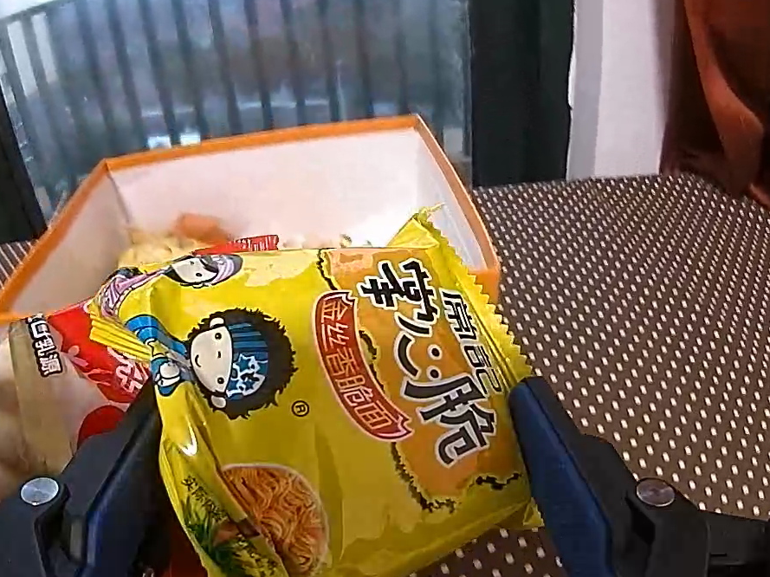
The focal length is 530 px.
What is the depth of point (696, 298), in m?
0.38
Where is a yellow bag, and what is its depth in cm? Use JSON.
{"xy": [339, 436], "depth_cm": 9.3}
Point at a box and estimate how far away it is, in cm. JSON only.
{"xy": [352, 178], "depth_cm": 47.9}
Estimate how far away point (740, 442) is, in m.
0.26
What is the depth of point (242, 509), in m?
0.08
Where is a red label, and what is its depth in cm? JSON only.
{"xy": [377, 416], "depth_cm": 9.7}
